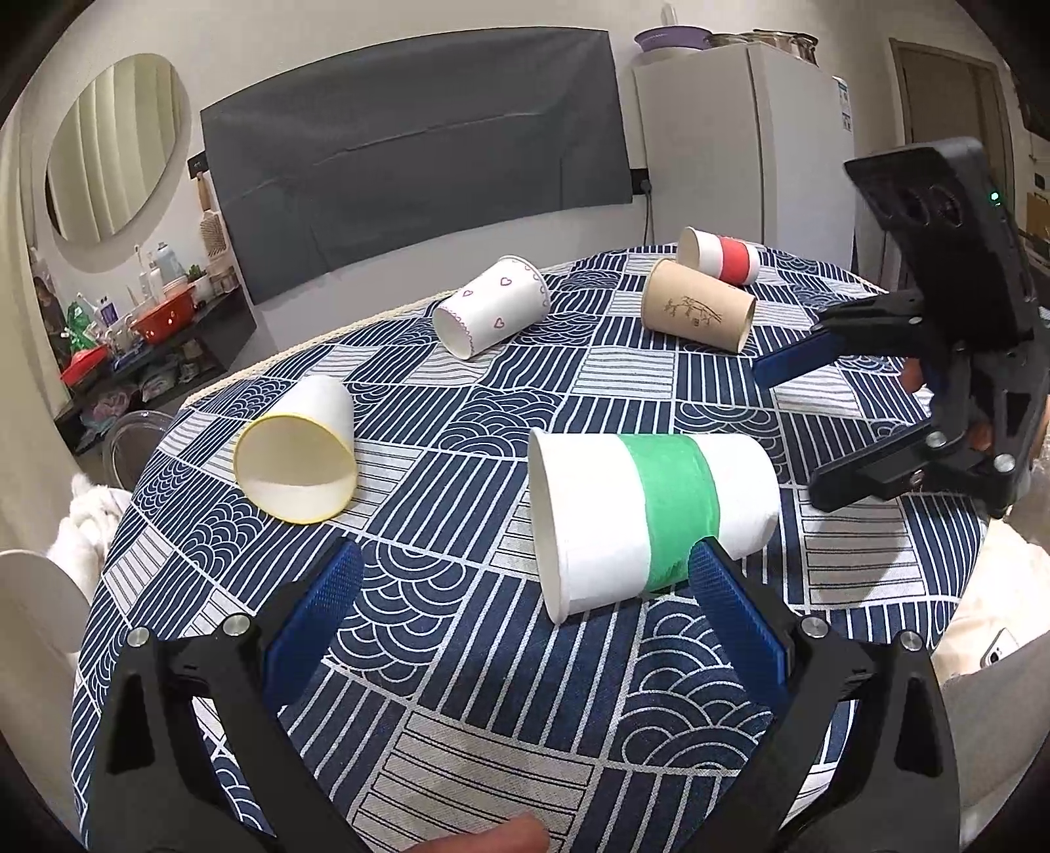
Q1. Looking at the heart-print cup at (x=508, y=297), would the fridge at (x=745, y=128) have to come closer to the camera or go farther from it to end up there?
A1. closer

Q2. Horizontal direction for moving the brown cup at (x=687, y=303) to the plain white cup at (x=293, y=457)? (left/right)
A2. left

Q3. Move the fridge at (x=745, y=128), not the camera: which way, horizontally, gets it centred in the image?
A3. left

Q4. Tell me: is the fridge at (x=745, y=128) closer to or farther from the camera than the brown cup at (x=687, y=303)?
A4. farther

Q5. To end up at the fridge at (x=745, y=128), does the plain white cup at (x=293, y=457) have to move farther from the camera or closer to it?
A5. farther

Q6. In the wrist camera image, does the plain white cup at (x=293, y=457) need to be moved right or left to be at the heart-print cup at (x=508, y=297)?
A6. right

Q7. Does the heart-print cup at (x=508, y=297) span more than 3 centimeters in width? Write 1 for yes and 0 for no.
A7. 1

